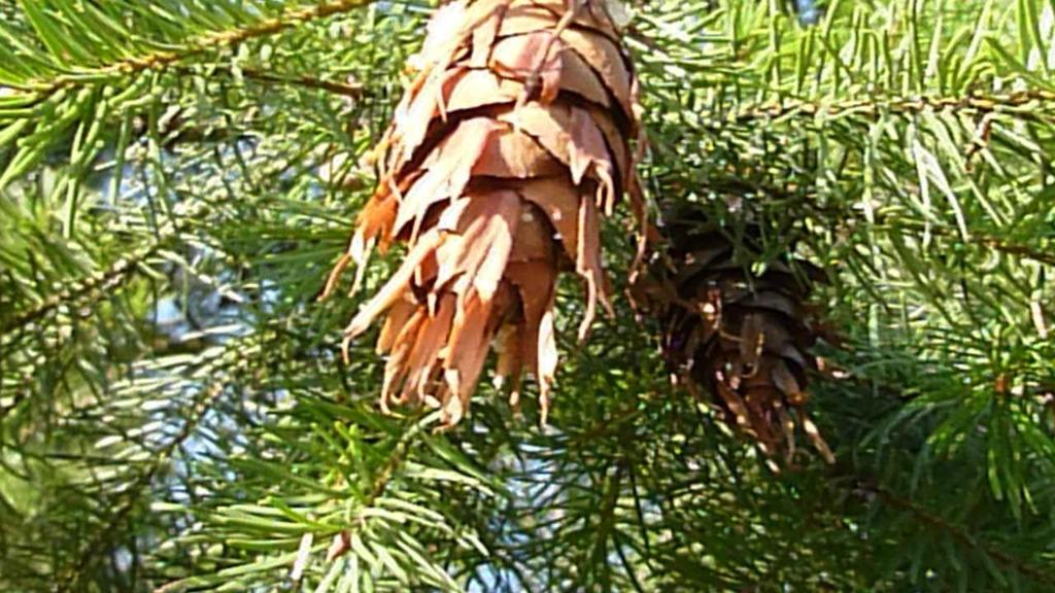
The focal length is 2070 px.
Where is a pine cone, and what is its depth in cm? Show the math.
Position in the image: (738, 328)
Edges: (674, 212), (828, 461)
Apparent span = sqrt((828 - 674)^2 + (461 - 212)^2) = 293 px
True span: about 6.3 cm
Distance from the camera = focal length * true span / apparent span = 2070 * 6.3 / 293 = 44.5 cm
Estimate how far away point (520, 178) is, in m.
0.37
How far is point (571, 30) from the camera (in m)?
0.38
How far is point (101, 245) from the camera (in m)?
0.58
